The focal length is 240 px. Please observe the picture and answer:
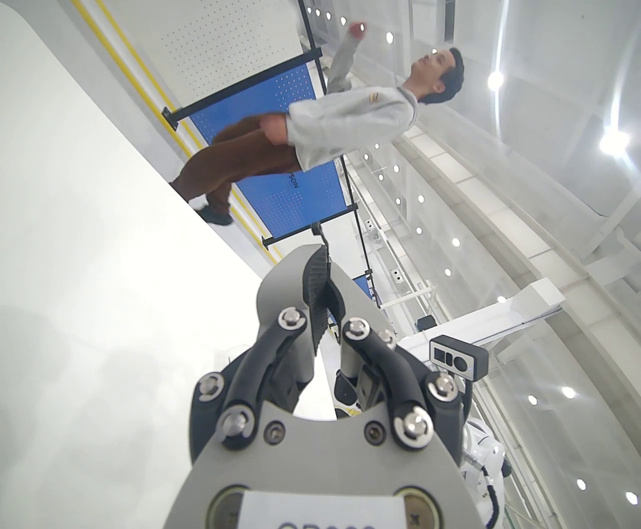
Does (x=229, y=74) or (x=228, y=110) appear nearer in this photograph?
(x=229, y=74)

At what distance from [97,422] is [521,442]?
254.07 inches

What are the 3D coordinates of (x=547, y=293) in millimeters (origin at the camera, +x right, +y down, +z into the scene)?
(3063, 403, 3174)

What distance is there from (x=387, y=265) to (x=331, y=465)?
6.060 m

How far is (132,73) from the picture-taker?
119.4 cm

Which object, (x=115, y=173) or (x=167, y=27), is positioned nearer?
(x=115, y=173)

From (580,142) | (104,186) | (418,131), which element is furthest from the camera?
(418,131)

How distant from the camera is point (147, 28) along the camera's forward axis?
1.166 m

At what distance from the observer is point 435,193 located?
489.6 centimetres

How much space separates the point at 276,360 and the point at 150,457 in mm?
216

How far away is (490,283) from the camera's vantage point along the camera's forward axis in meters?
4.385

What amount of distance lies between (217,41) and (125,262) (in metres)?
1.701

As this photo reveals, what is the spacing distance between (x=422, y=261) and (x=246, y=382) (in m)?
6.316

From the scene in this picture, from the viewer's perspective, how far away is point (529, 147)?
10.172 ft

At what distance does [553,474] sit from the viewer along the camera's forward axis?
12.229 feet

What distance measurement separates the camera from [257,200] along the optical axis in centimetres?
232.7

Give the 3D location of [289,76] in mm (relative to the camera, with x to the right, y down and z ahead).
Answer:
(-256, -1285, 1591)

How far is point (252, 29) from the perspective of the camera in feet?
4.187

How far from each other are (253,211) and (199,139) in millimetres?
823

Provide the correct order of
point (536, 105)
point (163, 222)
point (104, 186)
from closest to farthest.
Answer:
point (104, 186), point (163, 222), point (536, 105)

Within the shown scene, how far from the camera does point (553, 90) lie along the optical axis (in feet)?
7.842

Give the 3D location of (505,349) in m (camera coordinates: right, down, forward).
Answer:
(3.643, 1.734, 4.723)
